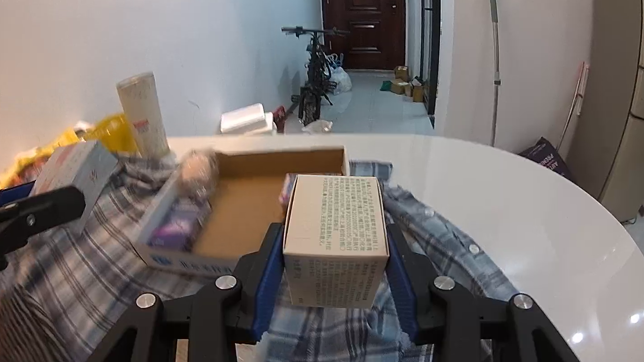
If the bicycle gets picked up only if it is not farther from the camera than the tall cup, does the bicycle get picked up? No
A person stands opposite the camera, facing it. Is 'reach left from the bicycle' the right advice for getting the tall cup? No
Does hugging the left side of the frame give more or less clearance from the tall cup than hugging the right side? Less
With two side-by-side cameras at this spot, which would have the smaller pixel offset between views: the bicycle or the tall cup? The bicycle
